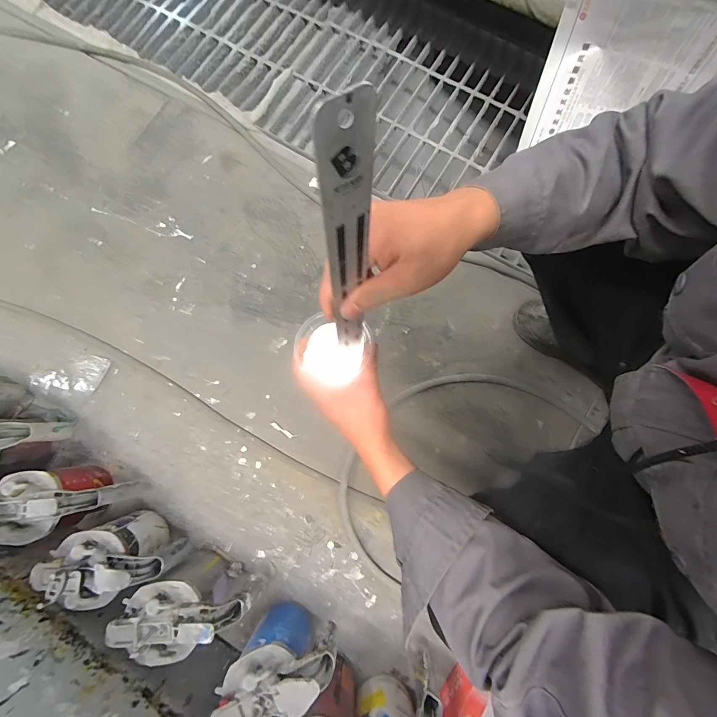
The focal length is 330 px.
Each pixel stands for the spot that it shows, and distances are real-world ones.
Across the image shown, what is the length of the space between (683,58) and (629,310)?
1.628 feet

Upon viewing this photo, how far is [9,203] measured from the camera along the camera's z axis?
799 millimetres

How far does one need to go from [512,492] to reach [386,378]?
344mm

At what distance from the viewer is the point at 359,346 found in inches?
15.67

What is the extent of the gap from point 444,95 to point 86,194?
38.95 inches

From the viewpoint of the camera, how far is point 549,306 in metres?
0.585

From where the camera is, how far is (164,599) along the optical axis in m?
0.491

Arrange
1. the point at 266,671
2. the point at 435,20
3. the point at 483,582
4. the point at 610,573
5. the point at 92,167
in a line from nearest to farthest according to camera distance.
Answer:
1. the point at 483,582
2. the point at 610,573
3. the point at 266,671
4. the point at 92,167
5. the point at 435,20

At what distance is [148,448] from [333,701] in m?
0.545

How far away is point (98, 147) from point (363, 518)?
108.2cm

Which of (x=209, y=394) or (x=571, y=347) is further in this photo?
(x=209, y=394)

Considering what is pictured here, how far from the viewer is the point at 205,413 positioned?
68.5 cm

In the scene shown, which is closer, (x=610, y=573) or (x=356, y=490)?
(x=610, y=573)

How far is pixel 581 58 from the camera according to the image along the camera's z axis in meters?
0.620

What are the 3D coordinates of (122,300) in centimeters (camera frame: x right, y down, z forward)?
(-52.7, -12.9, 73.3)

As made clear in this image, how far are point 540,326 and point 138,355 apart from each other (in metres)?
0.846

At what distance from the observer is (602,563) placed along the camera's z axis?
33.2 cm

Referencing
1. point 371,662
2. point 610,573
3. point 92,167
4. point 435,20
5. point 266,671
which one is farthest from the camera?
point 435,20

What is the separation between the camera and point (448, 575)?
0.294 metres

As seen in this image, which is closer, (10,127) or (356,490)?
(356,490)

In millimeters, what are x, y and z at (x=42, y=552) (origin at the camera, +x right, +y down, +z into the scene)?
(-536, 329, 559)

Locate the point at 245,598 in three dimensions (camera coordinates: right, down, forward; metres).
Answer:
(-0.179, 0.379, 0.519)

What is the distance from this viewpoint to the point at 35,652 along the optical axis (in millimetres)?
432
